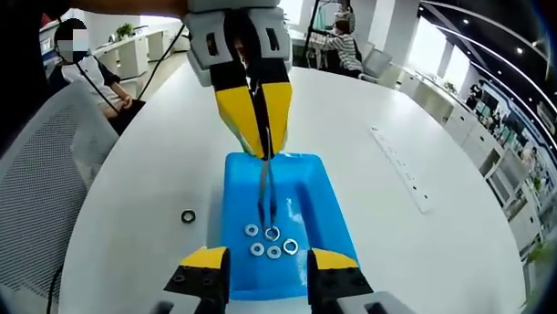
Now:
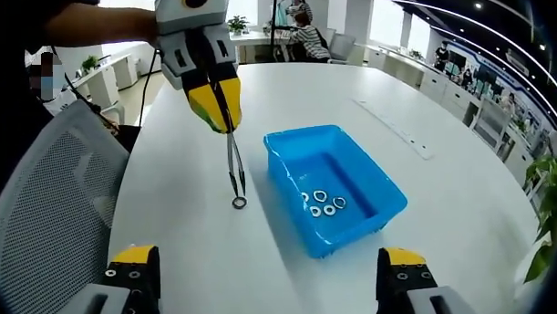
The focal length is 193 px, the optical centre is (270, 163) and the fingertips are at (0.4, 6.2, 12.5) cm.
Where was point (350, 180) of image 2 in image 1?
[315, 223]
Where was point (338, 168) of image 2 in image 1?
[308, 206]
